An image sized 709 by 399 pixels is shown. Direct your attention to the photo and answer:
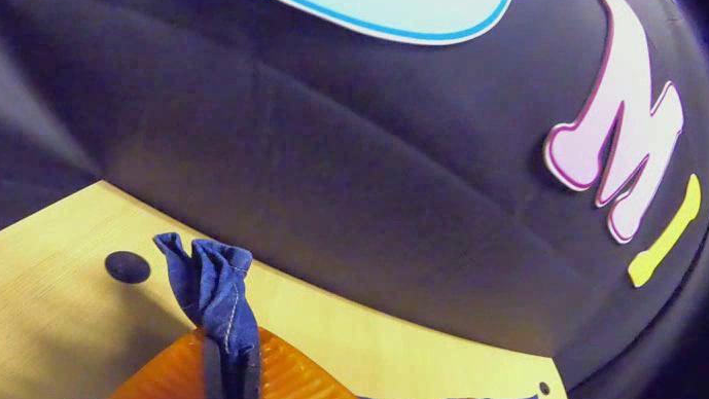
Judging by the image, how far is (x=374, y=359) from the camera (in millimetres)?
393

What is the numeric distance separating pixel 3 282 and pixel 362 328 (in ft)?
1.438

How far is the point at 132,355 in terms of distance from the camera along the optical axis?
0.205 metres

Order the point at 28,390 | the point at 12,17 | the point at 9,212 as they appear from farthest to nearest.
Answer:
the point at 9,212, the point at 12,17, the point at 28,390

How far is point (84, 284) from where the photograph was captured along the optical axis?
23.0 centimetres

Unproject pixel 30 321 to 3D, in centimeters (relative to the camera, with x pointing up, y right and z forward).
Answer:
(-12.9, -25.1, 15.5)

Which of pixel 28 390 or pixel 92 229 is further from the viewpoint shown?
pixel 92 229

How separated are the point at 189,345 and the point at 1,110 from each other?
44.2 cm

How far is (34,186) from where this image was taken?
310 mm

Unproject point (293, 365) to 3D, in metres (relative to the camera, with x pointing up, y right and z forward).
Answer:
(-0.070, -0.017, 0.108)

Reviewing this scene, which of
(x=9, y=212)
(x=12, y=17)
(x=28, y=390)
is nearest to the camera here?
(x=28, y=390)

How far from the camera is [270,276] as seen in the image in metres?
0.428

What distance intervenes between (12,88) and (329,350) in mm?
562

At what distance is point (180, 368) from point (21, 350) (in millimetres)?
201

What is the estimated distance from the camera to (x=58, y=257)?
22.9 cm

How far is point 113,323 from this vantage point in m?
0.220

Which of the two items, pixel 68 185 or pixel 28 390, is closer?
pixel 28 390

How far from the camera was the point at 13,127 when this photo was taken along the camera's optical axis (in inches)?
9.67

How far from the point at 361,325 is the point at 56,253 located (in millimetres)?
403

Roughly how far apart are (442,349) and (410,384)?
124 mm

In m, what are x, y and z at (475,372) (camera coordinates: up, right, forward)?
(-0.320, 0.237, 0.463)

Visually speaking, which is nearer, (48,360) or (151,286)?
(48,360)

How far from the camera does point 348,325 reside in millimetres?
428
